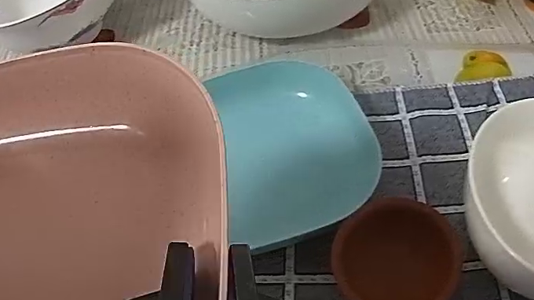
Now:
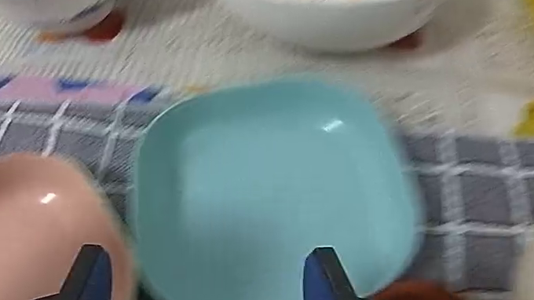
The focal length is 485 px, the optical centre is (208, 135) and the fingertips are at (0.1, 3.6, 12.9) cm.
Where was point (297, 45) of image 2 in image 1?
[263, 37]
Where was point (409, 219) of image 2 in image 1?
[373, 160]
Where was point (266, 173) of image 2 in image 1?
[250, 143]
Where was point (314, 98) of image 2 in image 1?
[282, 78]
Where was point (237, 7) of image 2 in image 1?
[209, 12]
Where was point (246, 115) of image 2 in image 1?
[229, 98]
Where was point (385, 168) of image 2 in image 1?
[348, 123]
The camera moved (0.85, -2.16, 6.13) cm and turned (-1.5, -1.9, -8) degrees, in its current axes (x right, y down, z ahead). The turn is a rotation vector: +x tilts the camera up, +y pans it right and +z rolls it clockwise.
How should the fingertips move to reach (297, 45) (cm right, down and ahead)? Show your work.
In image 1: (263, 37)
Lens distortion: too large to triangulate
Estimated depth: about 32.4 cm
Right of the camera: about 6.1 cm
Down from the camera: about -6.1 cm
Offset = (right, down, depth) - fingertips = (6.1, -6.1, 32.4) - (0.1, 3.6, 12.9) = (6.0, -9.7, 19.5) cm
If I closed now, would that point be between the fingertips? no
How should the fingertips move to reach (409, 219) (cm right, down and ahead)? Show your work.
In image 1: (373, 160)
Lens distortion: too large to triangulate
Estimated depth: about 21.9 cm
Right of the camera: about 9.8 cm
Down from the camera: about 4.1 cm
Offset = (right, down, depth) - fingertips = (9.8, 4.1, 21.9) - (0.1, 3.6, 12.9) = (9.7, 0.5, 9.0) cm
If I closed now, would that point be between the fingertips? no
